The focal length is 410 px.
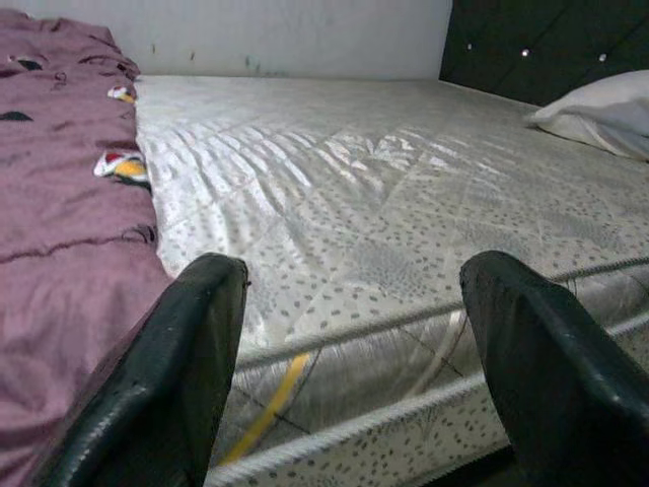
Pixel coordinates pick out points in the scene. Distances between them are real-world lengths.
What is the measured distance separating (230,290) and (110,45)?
142.4 cm

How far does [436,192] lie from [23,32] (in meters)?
1.182

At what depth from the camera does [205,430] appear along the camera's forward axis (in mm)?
72

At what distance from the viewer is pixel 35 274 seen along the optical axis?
304 millimetres

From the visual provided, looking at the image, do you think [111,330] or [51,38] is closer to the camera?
[111,330]

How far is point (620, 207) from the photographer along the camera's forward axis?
620mm

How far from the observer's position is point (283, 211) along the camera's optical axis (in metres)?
0.516

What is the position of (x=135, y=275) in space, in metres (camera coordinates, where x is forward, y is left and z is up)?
(0.298, 0.137, -0.025)

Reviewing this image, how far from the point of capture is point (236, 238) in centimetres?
44.7

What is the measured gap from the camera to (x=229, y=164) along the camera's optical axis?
65.1cm

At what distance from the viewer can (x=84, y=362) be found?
24.6cm

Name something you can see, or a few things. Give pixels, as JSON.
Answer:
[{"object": "dark headboard", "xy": [547, 51]}]

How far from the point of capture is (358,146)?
31.05 inches

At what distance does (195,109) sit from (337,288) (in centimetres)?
76.5

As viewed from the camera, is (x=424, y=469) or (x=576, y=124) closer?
(x=424, y=469)

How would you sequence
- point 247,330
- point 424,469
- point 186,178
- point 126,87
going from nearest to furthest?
point 247,330 → point 424,469 → point 186,178 → point 126,87

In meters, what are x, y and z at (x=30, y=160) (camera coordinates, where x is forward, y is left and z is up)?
(0.542, 0.387, 0.104)

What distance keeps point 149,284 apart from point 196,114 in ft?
2.376
